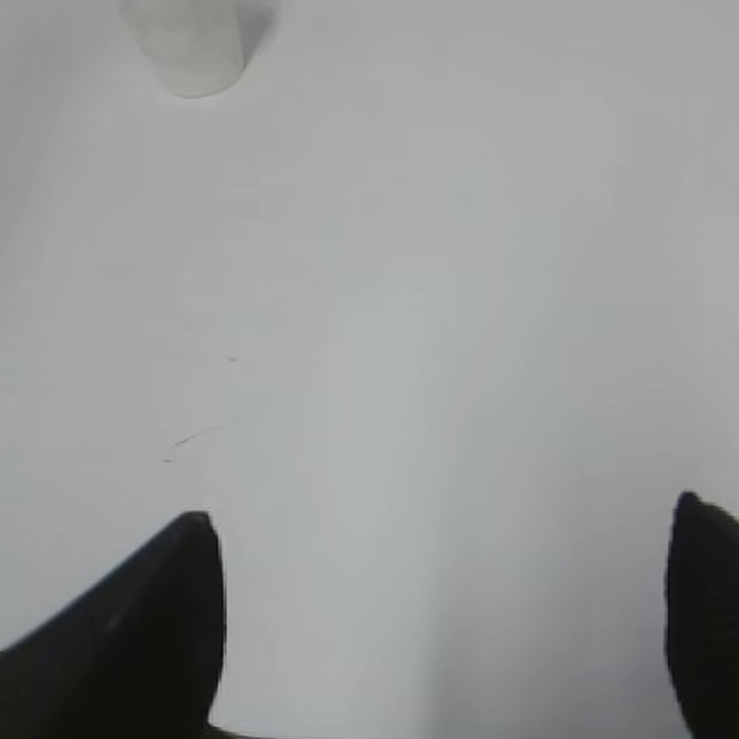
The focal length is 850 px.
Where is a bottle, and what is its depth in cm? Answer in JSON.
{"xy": [189, 38], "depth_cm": 47.5}
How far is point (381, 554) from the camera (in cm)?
34.6
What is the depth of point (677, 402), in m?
0.38
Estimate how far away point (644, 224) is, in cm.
43.8
